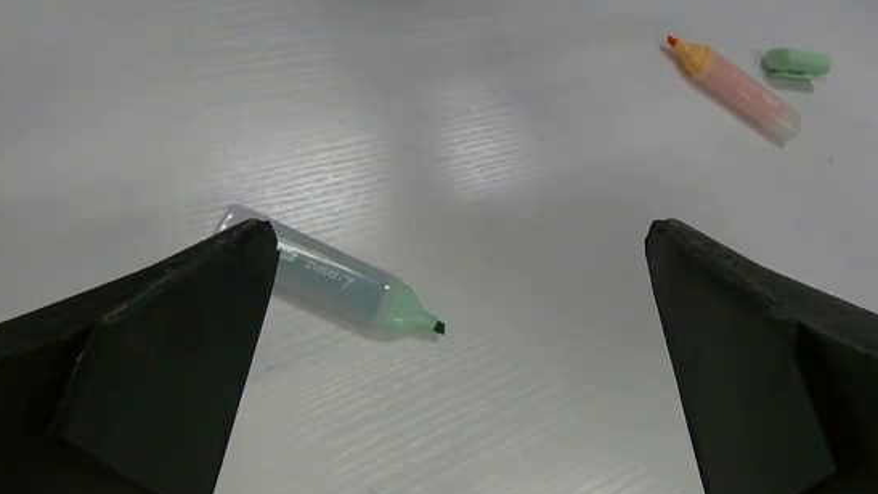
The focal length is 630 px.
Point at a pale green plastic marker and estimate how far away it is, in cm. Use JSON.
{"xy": [321, 275], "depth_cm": 25.2}
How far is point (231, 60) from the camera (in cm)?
28.2
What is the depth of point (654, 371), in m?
0.306
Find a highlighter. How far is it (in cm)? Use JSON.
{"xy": [710, 69], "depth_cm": 38.6}
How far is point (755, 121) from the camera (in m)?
0.397
